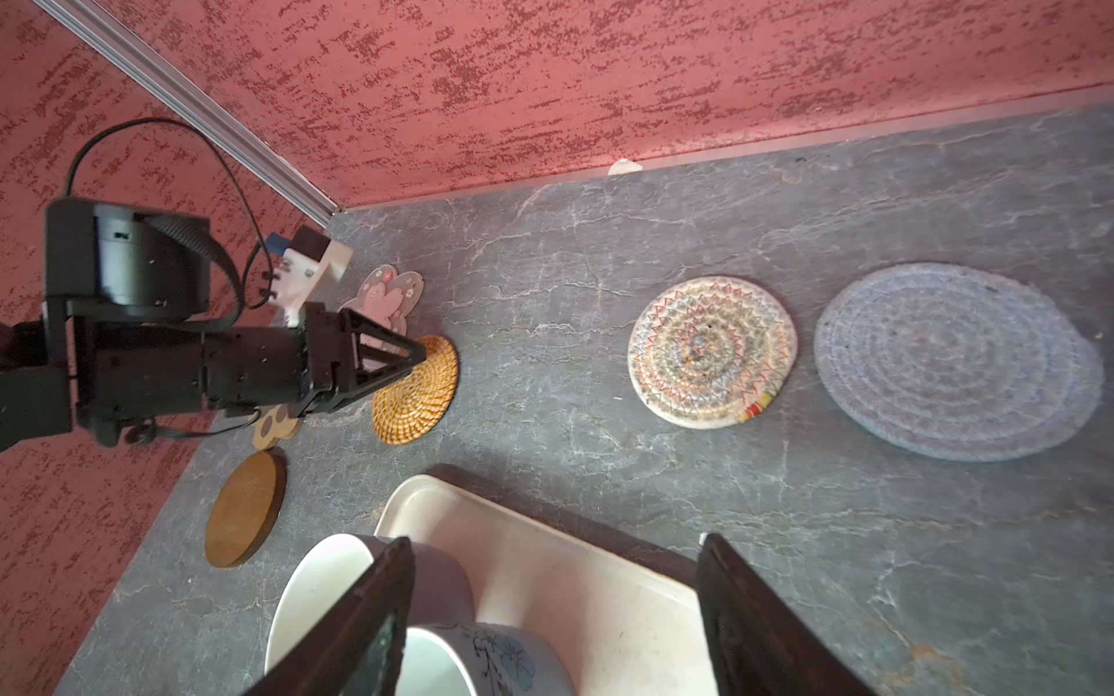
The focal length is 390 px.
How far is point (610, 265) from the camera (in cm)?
34.2
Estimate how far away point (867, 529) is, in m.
0.194
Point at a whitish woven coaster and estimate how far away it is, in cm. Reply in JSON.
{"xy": [713, 339], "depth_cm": 26.5}
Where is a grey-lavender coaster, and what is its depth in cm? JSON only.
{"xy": [957, 363], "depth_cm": 20.1}
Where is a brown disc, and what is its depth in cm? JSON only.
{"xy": [408, 404], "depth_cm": 37.7}
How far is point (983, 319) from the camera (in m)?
0.204
